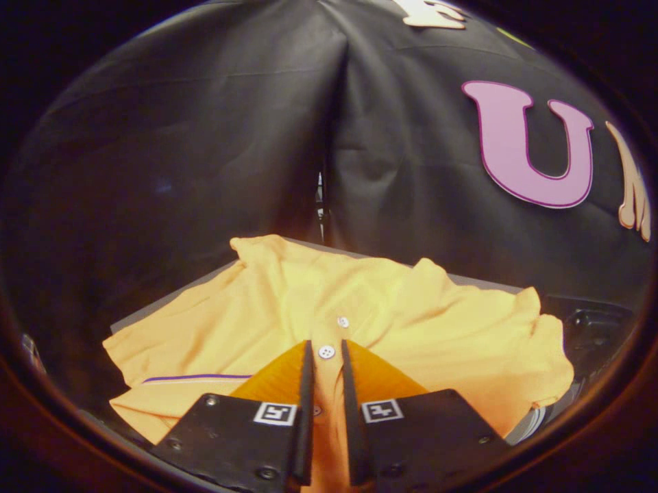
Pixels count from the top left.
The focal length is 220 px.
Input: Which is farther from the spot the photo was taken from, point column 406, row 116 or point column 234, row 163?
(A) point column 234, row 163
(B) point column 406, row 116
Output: B
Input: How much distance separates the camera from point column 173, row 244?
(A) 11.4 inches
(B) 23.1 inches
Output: A
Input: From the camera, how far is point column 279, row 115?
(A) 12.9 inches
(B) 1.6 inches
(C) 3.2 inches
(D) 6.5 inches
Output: A
